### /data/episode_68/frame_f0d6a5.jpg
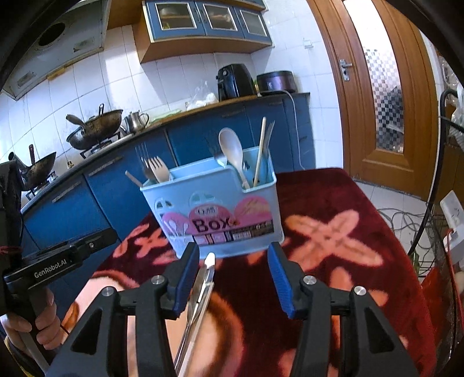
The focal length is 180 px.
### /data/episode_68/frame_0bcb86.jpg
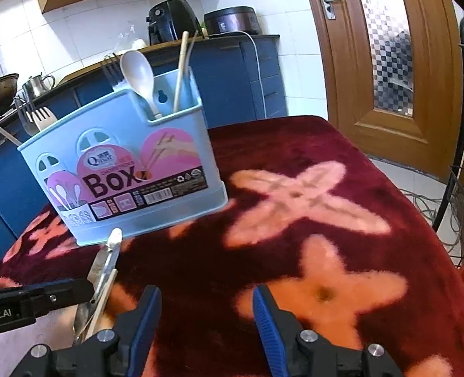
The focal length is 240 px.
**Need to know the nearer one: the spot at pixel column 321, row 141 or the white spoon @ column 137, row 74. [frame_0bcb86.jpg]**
The white spoon @ column 137, row 74.

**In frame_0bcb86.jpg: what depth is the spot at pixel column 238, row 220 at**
0.211 metres.

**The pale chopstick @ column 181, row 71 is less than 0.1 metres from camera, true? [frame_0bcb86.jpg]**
No.

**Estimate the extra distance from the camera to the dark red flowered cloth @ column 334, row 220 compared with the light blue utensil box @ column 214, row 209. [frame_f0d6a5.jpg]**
0.038 metres.

